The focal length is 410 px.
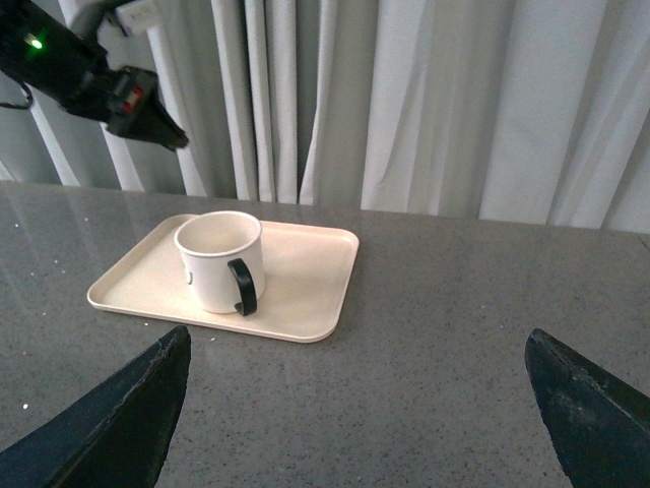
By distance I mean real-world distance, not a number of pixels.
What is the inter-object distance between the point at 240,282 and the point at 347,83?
1.127ft

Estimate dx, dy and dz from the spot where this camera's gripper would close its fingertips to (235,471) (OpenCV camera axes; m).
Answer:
(-0.078, 0.150, 0.211)

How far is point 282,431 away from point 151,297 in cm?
24.8

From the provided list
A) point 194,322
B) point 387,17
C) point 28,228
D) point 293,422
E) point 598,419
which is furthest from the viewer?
point 28,228

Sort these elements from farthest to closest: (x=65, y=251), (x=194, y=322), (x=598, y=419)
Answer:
(x=65, y=251) > (x=194, y=322) > (x=598, y=419)

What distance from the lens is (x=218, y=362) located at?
404 millimetres

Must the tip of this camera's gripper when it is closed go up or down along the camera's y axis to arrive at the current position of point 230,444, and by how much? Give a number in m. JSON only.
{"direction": "down", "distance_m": 0.138}

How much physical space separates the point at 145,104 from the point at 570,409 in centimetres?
37.8

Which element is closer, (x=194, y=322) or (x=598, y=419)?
(x=598, y=419)

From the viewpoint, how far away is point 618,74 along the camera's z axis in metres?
0.483

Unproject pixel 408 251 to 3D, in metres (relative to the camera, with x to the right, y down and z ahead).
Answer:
(0.118, 0.004, 0.575)

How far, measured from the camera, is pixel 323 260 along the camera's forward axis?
55.2cm

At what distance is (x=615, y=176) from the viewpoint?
550mm

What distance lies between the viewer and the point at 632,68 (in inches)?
18.55

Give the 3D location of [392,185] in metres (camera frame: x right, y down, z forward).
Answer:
(0.106, -0.100, 0.641)

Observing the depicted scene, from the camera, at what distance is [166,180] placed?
2.509ft

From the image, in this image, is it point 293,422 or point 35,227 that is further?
point 35,227

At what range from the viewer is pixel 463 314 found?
0.461 metres

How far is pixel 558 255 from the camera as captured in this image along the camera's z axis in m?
0.566

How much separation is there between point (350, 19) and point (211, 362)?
461 millimetres

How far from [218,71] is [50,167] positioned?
442 millimetres

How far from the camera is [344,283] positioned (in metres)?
0.509

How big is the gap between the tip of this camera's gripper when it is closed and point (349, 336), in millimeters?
342

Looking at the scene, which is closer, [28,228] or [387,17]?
[387,17]

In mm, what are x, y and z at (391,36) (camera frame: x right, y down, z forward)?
(84, -270, 510)

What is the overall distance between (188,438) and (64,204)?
561 mm

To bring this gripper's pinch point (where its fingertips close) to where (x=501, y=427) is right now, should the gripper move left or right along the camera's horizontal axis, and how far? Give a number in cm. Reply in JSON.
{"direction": "right", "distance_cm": 14.2}
